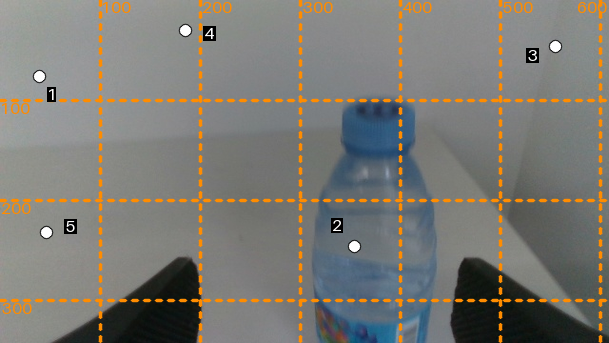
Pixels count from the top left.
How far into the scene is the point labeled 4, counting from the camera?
Its depth is about 0.491 m.
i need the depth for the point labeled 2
Estimated at 0.190 m.
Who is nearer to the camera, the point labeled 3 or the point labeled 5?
The point labeled 5 is nearer the lens.
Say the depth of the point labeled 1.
The depth is 0.513 m.
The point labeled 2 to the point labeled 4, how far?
Best guess: 0.390 m.
